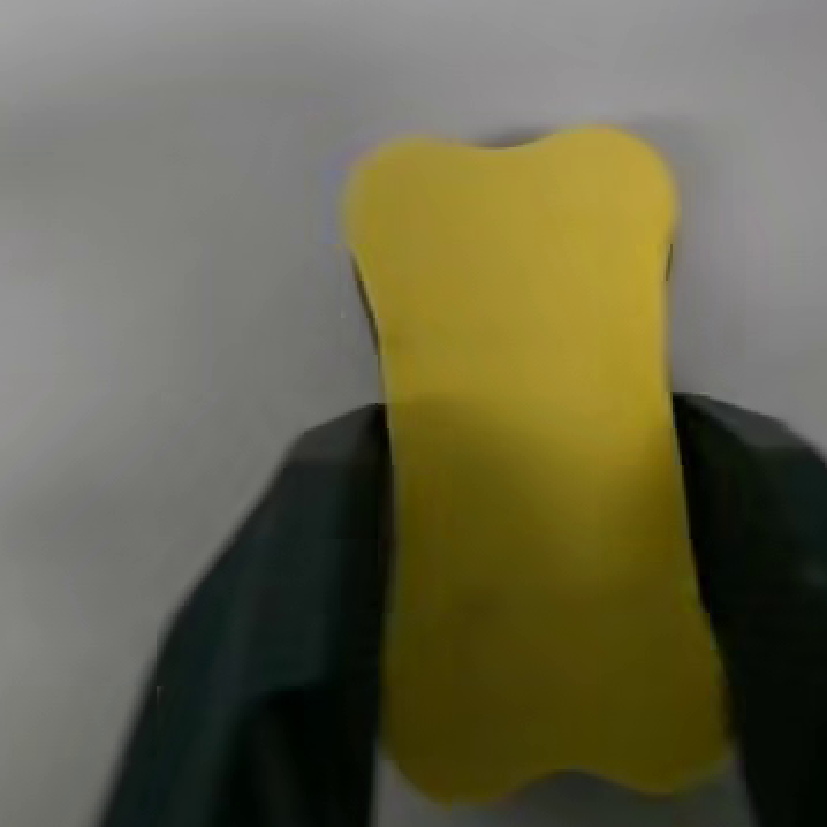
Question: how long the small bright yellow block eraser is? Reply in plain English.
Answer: It measures roughly 6.2 centimeters.

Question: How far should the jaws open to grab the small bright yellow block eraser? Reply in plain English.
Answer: The small bright yellow block eraser: about 2.8 centimeters.

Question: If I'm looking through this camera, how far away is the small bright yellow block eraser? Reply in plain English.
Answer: It's 8.7 centimeters away.

